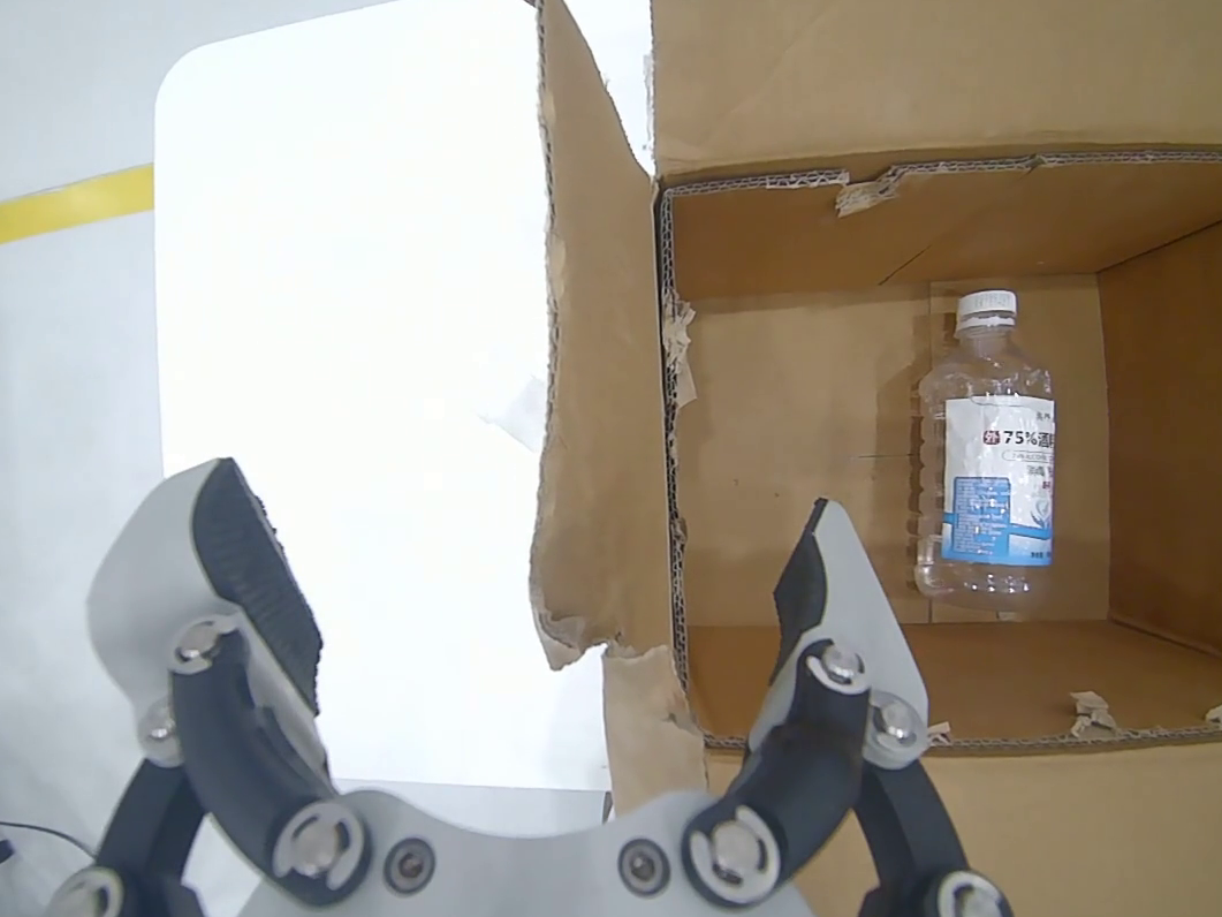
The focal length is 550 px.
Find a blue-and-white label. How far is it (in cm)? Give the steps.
Pixel: (1000, 440)
Edge pixels: (996, 563), (1000, 396)
Size in pixels = √((1000 - 996)² + (563 - 396)²) = 167 px
Physical size ≈ 9.1 cm
Depth = focal length × physical size / size in pixels = 550 × 9.1 / 167 = 30.0 cm
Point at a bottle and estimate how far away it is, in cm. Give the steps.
Pixel: (985, 537)
Edge pixels: (983, 608), (989, 290)
Size in pixels = √((989 - 983)² + (608 - 290)²) = 318 px
Physical size ≈ 18.3 cm
Depth = focal length × physical size / size in pixels = 550 × 18.3 / 318 = 31.7 cm
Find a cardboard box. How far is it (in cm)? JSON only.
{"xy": [918, 85], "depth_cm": 19.5}
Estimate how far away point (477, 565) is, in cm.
40.2
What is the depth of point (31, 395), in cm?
115.5
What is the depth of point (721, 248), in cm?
28.3
